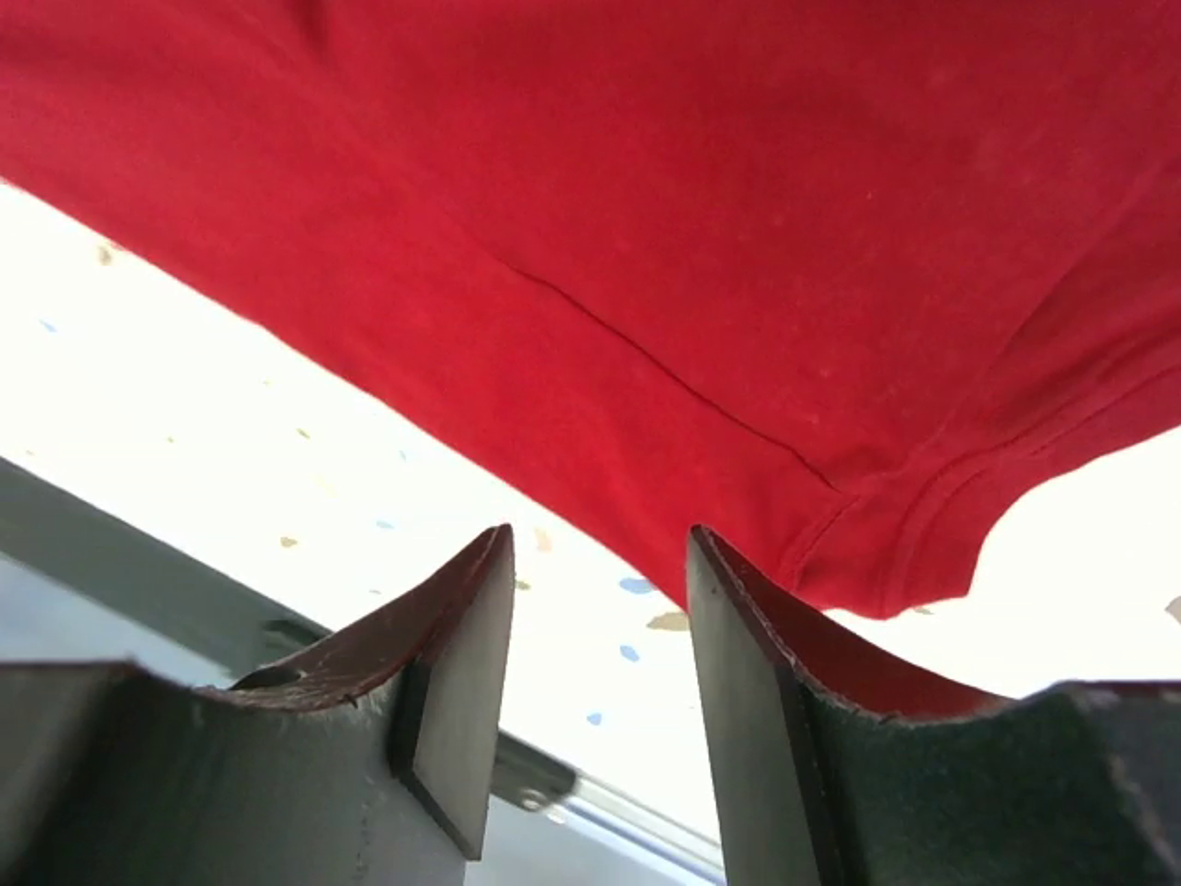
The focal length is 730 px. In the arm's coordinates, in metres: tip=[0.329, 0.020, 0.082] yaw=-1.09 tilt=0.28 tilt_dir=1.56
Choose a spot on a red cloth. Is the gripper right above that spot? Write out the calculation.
Red cloth: pixel (805, 277)
Going straight down, the gripper lands at: (660, 361)
Gap right in the picture ≈ 0.033 m
Gap up in the picture ≈ 0.030 m
Picture right, in the arm's axes = (cos(yaw), sin(yaw)) = (cos(-1.09), sin(-1.09)) = (0.462, -0.887)
Picture up, in the arm's axes = (-sin(yaw), cos(yaw)) = (0.887, 0.462)
Move = gap right × picture right + gap up × picture up = 0.033 × (0.462, -0.887) + 0.030 × (0.887, 0.462) = (0.042, -0.015) m
Goal = tip + move = (0.329, 0.020) + (0.042, -0.015) = (0.371, 0.005) m
Length of the move = √(0.042² + (-0.015)²) = 0.045 m
Lined up (within 0.02 m)? 0.045 ≥ 0.02, so no
